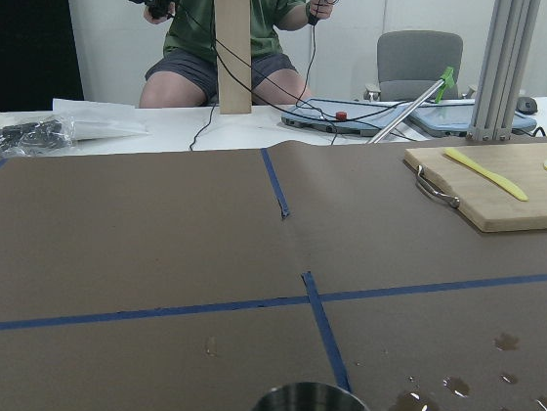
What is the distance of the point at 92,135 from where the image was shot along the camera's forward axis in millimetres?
1085

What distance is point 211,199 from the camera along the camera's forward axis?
1.907ft

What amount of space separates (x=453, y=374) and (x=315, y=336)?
10.3 centimetres

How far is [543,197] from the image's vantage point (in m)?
0.549

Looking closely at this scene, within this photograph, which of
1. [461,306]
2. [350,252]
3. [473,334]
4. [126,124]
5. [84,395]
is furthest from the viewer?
[126,124]

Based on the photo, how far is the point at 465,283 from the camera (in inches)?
16.61

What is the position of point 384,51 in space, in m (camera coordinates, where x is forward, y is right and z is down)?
(2.340, 0.576, -0.800)

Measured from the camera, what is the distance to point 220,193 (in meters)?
0.596

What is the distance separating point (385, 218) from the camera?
533mm

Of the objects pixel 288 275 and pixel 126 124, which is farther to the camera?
pixel 126 124

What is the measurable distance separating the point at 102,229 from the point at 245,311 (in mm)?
219

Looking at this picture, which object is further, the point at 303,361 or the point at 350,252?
the point at 350,252

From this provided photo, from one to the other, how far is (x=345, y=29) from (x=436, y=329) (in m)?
2.474

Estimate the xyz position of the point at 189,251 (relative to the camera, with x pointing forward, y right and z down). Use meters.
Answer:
(0.471, -0.087, 0.048)

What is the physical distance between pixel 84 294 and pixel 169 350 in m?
0.113

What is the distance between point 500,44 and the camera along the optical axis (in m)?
0.704

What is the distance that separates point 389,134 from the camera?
113.8 cm

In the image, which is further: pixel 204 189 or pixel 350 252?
pixel 204 189

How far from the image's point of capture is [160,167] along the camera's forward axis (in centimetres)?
67.5

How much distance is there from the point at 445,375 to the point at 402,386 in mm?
35

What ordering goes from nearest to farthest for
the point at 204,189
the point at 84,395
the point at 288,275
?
the point at 84,395 → the point at 288,275 → the point at 204,189

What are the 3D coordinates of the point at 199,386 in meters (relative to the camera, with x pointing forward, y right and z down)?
(0.317, -0.051, 0.125)

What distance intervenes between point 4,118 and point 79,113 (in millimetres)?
211
